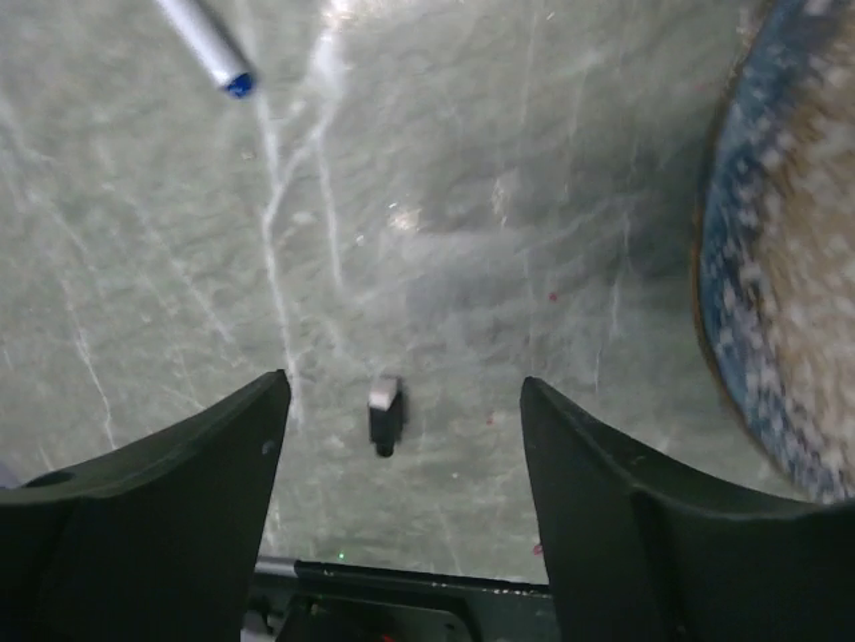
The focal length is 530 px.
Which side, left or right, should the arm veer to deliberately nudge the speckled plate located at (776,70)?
Right
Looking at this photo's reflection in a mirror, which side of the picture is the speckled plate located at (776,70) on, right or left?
Left
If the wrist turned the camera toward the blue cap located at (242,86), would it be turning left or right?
Left
